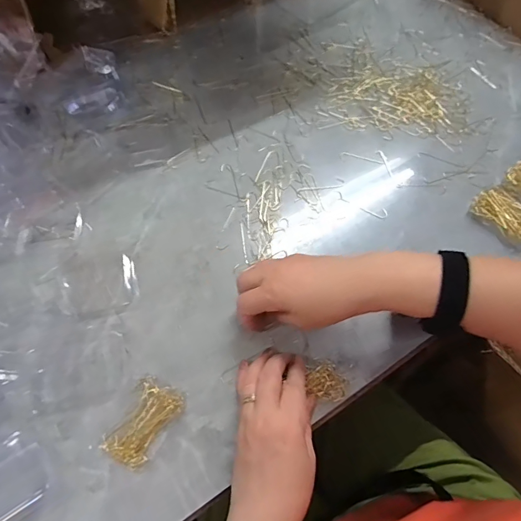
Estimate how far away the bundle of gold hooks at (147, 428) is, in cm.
36.9
